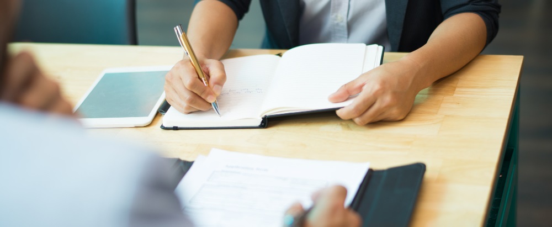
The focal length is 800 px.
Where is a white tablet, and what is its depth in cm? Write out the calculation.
Pixel: (123, 98)
Endpoints: (79, 115), (170, 67)
Apparent size = √((170 − 79)² + (115 − 67)²) = 103 px
Real size ≈ 14.8 cm
Depth = focal length × real size ÷ apparent size = 800 × 14.8 ÷ 103 = 115.0 cm
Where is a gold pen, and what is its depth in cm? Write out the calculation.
Pixel: (193, 59)
Endpoints: (176, 26), (219, 116)
Apparent size = √((219 − 176)² + (116 − 26)²) = 100 px
Real size ≈ 12.9 cm
Depth = focal length × real size ÷ apparent size = 800 × 12.9 ÷ 100 = 103.2 cm
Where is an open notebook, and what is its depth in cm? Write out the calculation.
Pixel: (280, 85)
Endpoints: (161, 126), (383, 50)
Apparent size = √((383 − 161)² + (126 − 50)²) = 235 px
Real size ≈ 31.5 cm
Depth = focal length × real size ÷ apparent size = 800 × 31.5 ÷ 235 = 107.2 cm
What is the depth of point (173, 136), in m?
1.030
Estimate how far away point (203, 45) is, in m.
1.201
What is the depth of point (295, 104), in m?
1.004
